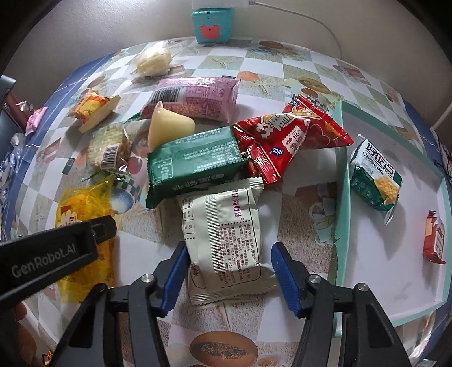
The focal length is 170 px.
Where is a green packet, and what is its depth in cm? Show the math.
Position in the image: (200, 161)
Edges: (149, 179), (238, 147)
Size in pixels = sqrt((238 - 149)**2 + (179 - 147)**2) = 95 px
Real size ~ 6.9 cm
Depth = focal length * real size / size in pixels = 170 * 6.9 / 95 = 12.3 cm
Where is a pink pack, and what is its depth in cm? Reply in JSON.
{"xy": [203, 97], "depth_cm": 14.1}
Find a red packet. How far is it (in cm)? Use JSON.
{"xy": [324, 133], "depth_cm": 11.1}
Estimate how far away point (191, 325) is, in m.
0.10
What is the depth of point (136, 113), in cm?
17.9
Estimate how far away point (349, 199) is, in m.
0.11
